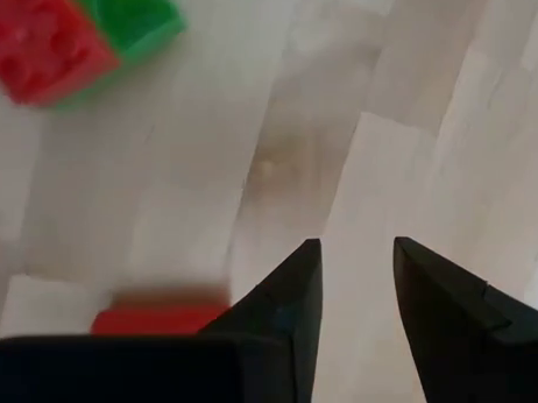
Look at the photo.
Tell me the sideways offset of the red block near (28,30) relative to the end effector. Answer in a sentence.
Measured sideways from the fingers, the position of the red block near (28,30) is 9.5 cm left.
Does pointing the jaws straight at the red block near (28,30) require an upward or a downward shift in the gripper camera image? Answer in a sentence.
Aiming the end effector at the red block near (28,30) requires, in the camera image, a move up.
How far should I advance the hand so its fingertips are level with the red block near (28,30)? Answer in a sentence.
In the pointing direction, the distance still to close between the jaws and the red block near (28,30) is 2.7 cm.
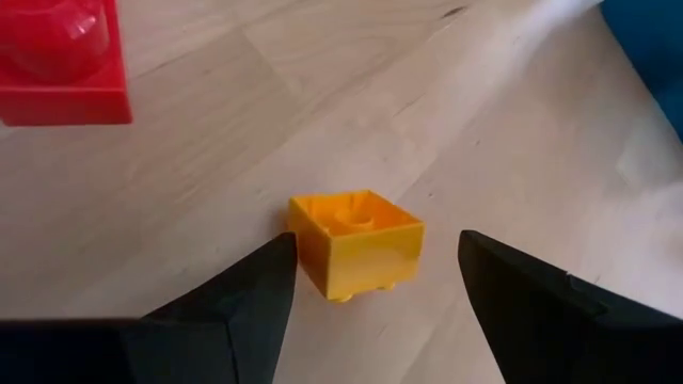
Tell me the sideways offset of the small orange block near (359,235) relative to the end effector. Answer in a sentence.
Measured sideways from the fingers, the position of the small orange block near (359,235) is 0.4 cm left.
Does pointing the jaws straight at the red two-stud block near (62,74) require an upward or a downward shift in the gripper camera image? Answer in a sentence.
Aiming the end effector at the red two-stud block near (62,74) requires, in the camera image, a move up.
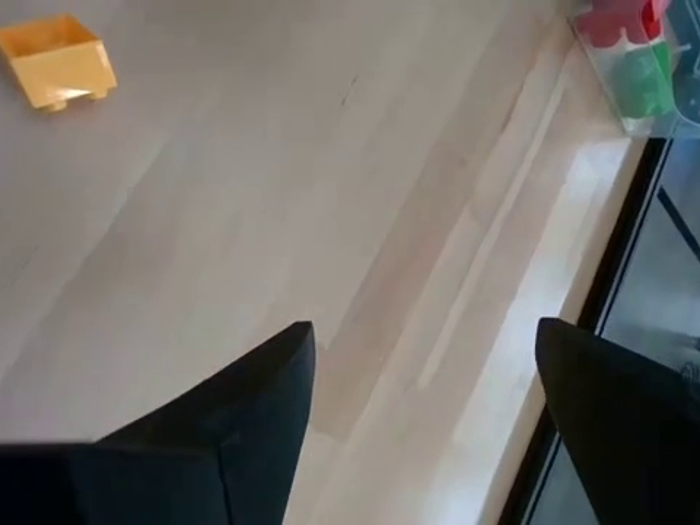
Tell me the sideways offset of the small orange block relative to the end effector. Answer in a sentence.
Measured sideways from the fingers, the position of the small orange block is 13.0 cm left.
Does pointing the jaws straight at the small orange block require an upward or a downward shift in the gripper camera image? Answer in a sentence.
Aiming the end effector at the small orange block requires, in the camera image, a move up.
